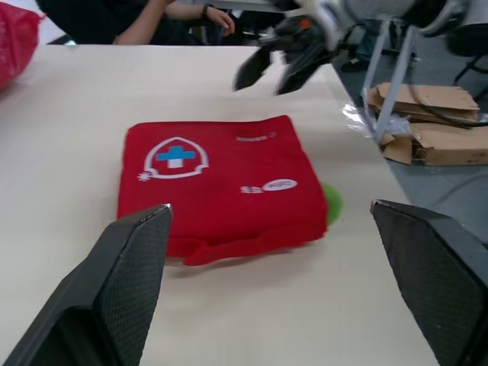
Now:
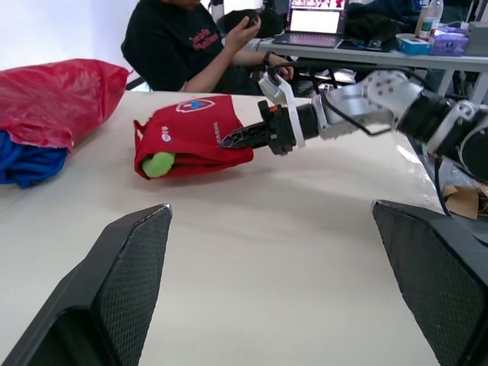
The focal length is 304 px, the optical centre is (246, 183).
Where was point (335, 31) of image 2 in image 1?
out of view
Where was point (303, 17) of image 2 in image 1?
out of view
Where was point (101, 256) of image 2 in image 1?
on the gripper
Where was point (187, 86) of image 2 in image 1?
[119, 40]
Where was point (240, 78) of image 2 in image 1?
[178, 32]
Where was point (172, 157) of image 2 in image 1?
moved
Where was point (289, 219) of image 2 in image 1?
hidden
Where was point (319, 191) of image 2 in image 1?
hidden
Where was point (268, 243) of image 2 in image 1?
hidden
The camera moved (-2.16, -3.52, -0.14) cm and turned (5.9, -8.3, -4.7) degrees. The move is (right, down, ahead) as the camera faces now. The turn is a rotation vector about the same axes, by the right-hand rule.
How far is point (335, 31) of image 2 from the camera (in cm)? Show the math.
Match in image 1: out of view, so can't triangulate
Estimated depth ≈ 125.3 cm
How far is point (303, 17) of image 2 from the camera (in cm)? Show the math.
Match in image 1: out of view, so can't triangulate
Estimated depth ≈ 126.8 cm
